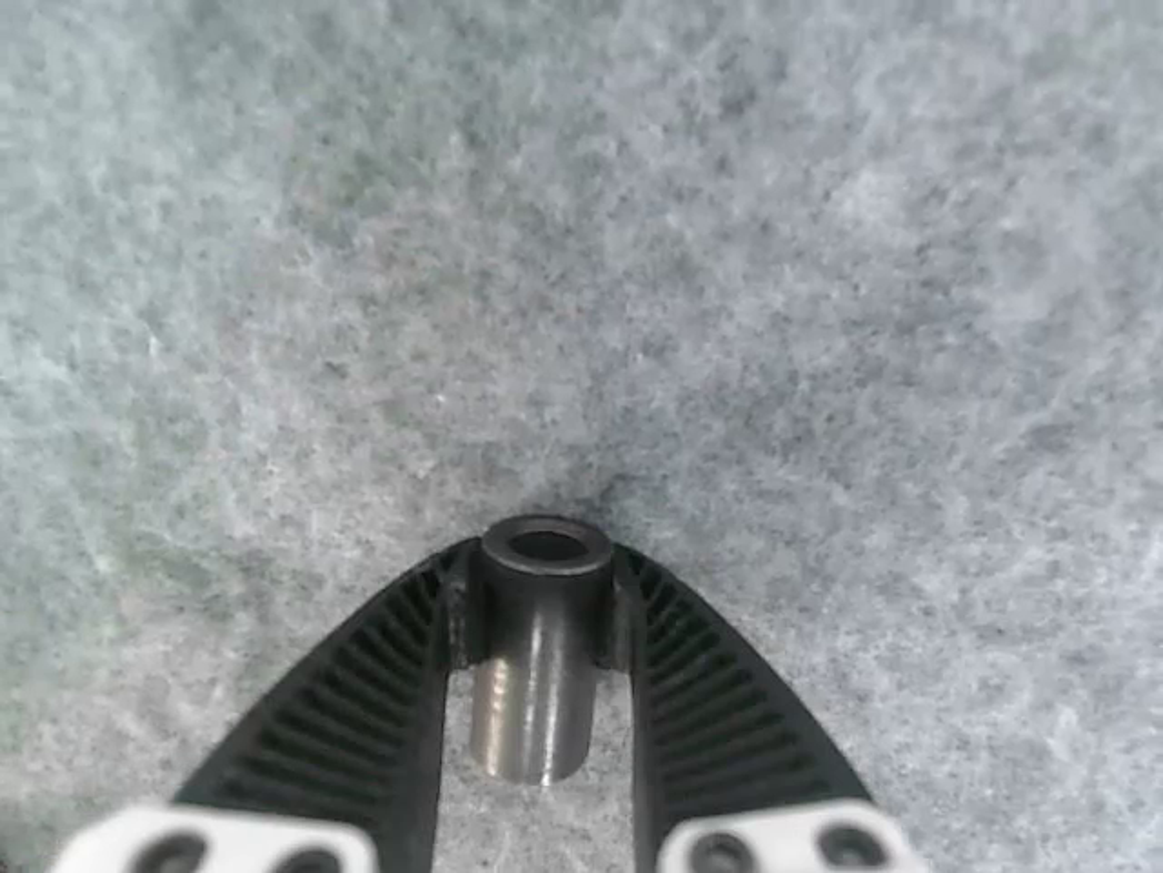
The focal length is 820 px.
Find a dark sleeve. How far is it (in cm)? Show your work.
Position in the image: (538, 662)
Edge pixels: (540, 784), (543, 517)
Apparent span = √((543 - 540)² + (784 - 517)²) = 267 px
True span ≈ 3.8 cm
Depth = focal length × true span / apparent span = 820 × 3.8 / 267 = 11.7 cm
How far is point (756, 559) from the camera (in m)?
0.122
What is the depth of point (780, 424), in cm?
11.5
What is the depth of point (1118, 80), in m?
0.098
